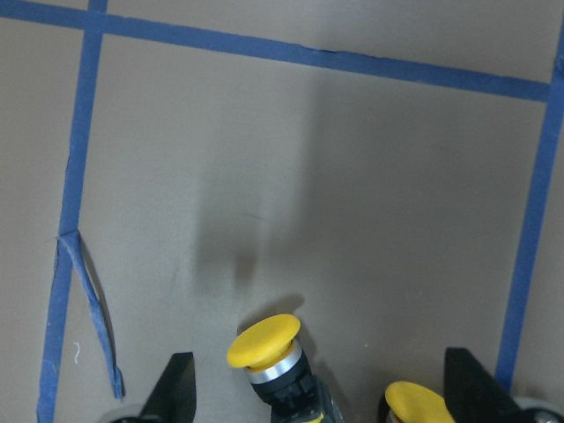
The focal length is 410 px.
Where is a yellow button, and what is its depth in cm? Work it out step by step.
Location: (265, 343)
Edges: (231, 366), (299, 320)
Size in the image = sqrt((299 - 231)^2 + (366 - 320)^2) = 82 px
True size: about 3.8 cm
Distance from the camera = focal length * true size / size in the image = 410 * 3.8 / 82 = 19.0 cm
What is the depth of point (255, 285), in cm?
21.6
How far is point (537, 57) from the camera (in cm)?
20.7
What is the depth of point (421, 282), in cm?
21.5
